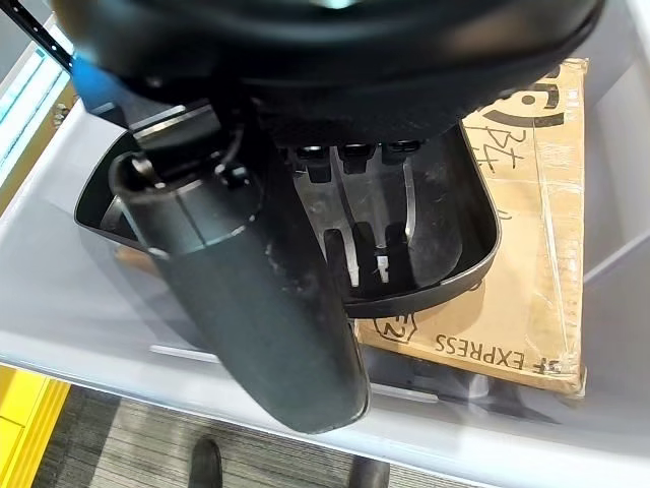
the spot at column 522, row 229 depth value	21.7 cm
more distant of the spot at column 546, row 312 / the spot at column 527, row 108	the spot at column 527, row 108
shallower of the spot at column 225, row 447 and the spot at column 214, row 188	the spot at column 214, row 188
